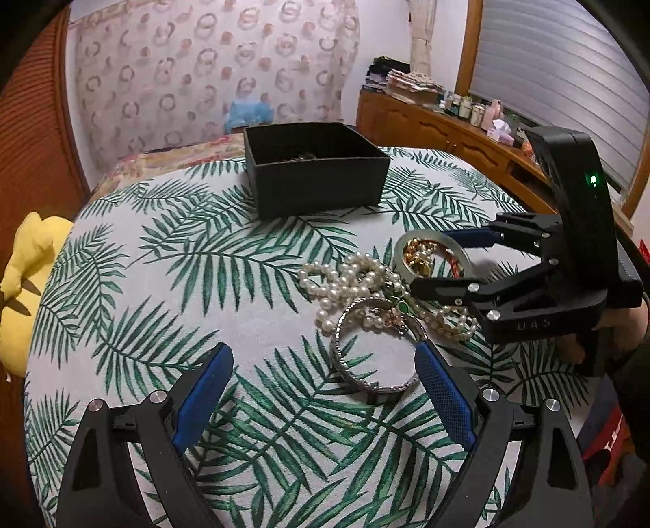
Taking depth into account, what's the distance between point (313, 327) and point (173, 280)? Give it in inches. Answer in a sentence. I'd say 4.6 inches.
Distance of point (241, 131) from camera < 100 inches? yep
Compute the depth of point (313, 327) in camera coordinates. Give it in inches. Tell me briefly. 6.2 inches from the camera.
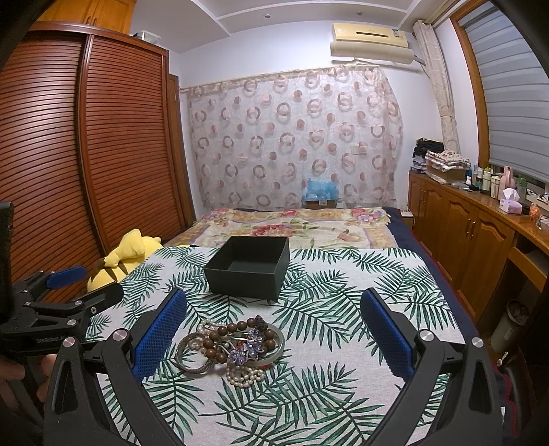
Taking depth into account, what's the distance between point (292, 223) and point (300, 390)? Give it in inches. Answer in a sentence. I'd say 49.4 inches.
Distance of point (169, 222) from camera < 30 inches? nope
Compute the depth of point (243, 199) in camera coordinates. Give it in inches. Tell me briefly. 93.9 inches from the camera.
